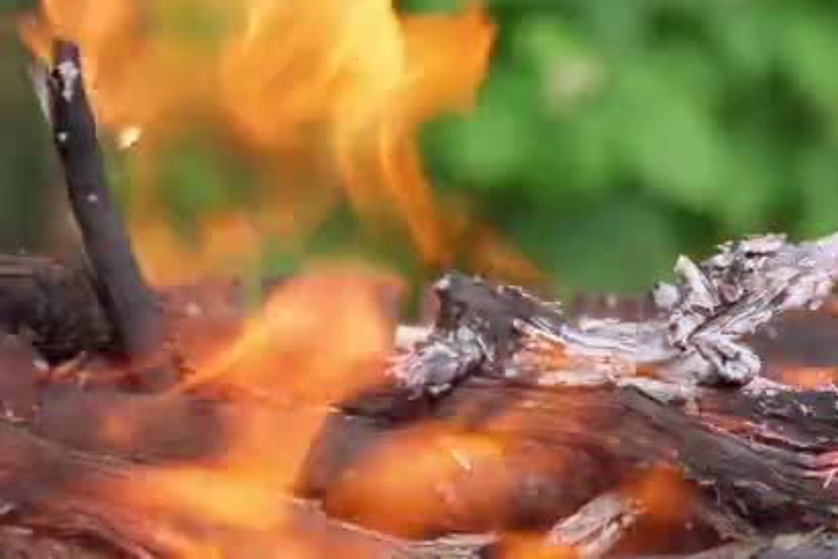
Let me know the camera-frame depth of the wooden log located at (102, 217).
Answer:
Close to 121.0 cm.
